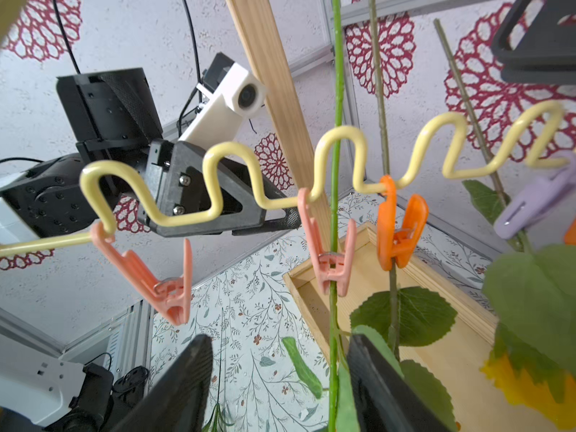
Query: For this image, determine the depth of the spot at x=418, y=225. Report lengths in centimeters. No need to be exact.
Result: Depth: 14 centimeters.
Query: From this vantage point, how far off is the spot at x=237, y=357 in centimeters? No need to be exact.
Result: Roughly 49 centimeters from the viewpoint.
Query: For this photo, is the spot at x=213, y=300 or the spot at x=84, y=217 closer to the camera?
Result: The spot at x=84, y=217 is closer.
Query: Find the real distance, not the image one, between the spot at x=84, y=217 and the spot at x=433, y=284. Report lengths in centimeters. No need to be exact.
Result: About 50 centimeters, straight-line.
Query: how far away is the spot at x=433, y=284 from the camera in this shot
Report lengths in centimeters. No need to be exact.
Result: 43 centimeters.
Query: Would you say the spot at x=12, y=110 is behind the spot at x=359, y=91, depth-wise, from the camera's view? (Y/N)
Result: N
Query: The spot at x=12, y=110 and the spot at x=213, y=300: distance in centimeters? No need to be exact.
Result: About 54 centimeters, straight-line.
